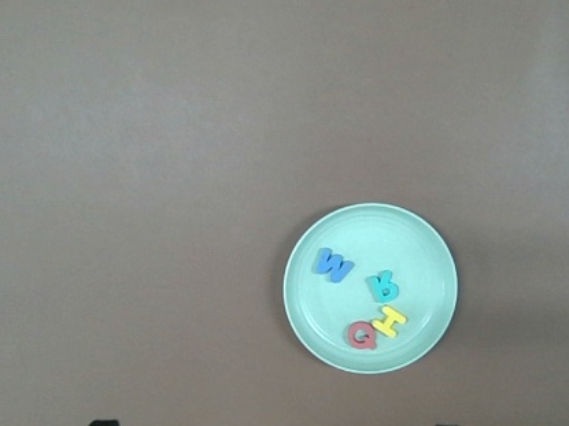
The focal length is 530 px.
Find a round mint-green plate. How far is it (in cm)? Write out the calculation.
Position in the image: (381, 237)
Edges: (284, 289), (457, 289)
Size in pixels = 457 - 284 = 173 px
True size: about 19.8 cm
Depth = focal length * true size / size in pixels = 530 * 19.8 / 173 = 60.7 cm
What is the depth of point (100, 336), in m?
0.64
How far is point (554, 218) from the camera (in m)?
0.62
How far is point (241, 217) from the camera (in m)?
0.62
